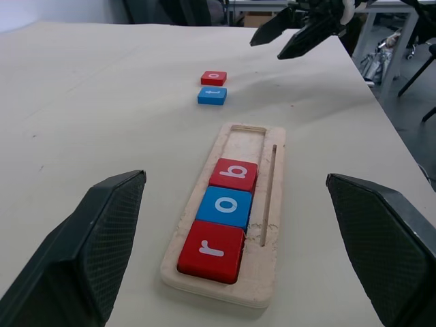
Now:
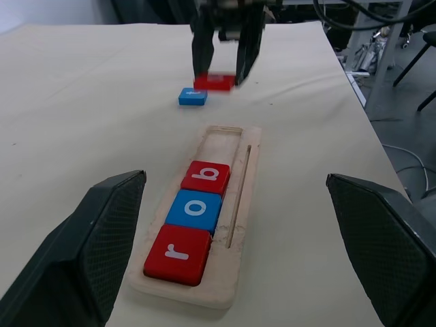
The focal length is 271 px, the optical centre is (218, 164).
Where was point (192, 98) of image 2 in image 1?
[211, 97]
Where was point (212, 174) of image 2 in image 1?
[240, 171]
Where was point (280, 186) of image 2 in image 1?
[308, 186]
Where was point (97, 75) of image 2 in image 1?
[112, 72]
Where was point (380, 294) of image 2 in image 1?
on the gripper
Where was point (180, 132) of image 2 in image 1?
[202, 130]
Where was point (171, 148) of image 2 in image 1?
[194, 145]
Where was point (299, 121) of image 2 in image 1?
[321, 124]
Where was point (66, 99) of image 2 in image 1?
[83, 94]
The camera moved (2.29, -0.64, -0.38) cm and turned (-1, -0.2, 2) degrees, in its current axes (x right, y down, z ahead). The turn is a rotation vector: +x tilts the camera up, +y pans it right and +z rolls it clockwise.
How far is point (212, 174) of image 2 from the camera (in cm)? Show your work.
In image 1: (240, 171)
Lens distortion: small
Corrected for the turn = (240, 171) rotated by (1, 0.2, -2) degrees = (241, 165)
Disparity in x = 241 − 212 = 29 px
Pixels from centre = 241 − 218 = 23 px
Depth = (focal length × move right − pixels from centre × move ahead) / disparity = (271 × 2.29 − 23 × (-0.38)) / 29 = (620.59 − (-8.74)) / 29 = 629.33 / 29 = 21.7 cm
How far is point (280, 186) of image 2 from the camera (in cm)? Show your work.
In image 1: (308, 186)
Lens distortion: small
Corrected for the turn = (308, 186) rotated by (1, 0.2, -2) degrees = (310, 178)
Disparity in x = 310 − 280 = 30 px
Pixels from centre = 310 − 218 = 92 px
Depth = (focal length × move right − pixels from centre × move ahead) / disparity = (271 × 2.29 − 92 × (-0.38)) / 30 = (620.59 − (-34.96)) / 30 = 655.55 / 30 = 21.9 cm
